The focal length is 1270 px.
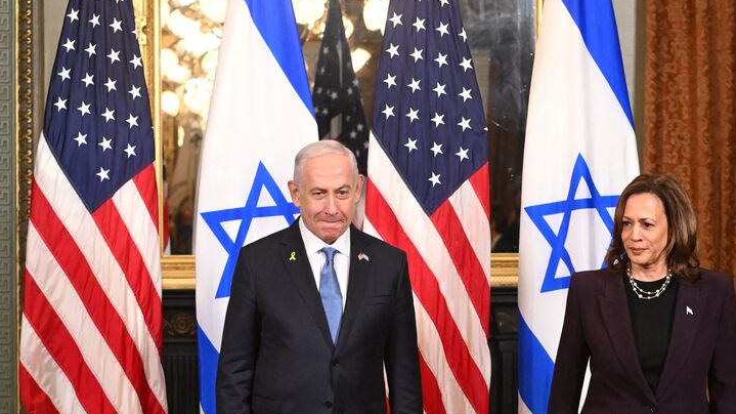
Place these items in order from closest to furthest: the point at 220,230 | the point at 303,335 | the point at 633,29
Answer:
the point at 303,335, the point at 220,230, the point at 633,29

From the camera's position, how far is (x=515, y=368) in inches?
205

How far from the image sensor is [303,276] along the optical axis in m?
3.72

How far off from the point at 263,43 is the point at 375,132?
0.52 m

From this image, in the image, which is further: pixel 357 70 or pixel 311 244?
pixel 357 70

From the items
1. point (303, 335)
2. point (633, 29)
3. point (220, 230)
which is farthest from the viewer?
point (633, 29)

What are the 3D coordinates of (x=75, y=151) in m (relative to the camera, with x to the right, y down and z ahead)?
(-1.06, -0.20, 4.61)

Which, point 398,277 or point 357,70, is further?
point 357,70

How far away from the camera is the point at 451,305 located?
4.61 meters

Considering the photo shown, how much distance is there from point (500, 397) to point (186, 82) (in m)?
1.81

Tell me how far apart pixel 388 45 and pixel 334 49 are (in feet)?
1.70

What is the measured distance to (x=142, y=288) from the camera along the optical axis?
181 inches

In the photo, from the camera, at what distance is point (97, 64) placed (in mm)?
4673

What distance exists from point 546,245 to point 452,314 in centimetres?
42

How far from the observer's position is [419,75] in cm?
474

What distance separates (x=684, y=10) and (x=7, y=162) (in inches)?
111

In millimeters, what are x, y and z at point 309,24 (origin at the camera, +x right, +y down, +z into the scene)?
(-238, -743, 5219)

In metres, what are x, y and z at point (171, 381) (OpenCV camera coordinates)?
(-0.79, 0.71, 5.12)

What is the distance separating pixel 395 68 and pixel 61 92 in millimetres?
1219

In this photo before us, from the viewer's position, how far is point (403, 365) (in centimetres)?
380

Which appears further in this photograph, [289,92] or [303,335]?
[289,92]

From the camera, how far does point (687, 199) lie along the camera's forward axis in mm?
3480

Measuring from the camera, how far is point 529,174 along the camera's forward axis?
4.71 m
